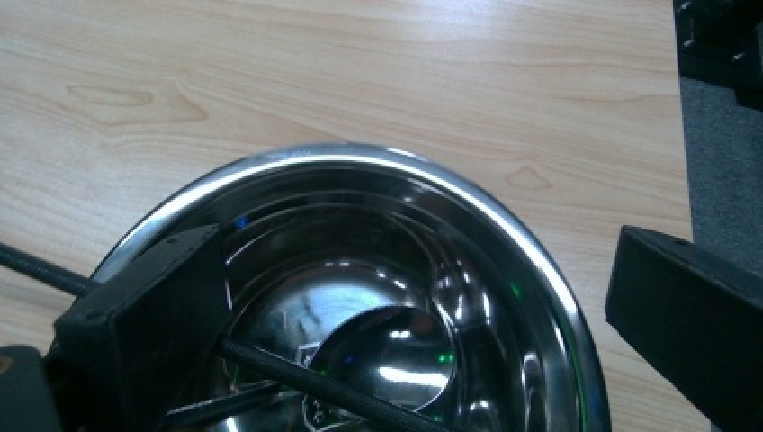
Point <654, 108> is 0.0 inches above the table.
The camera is 6.1 inches above the table.
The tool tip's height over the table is 1.9 inches.
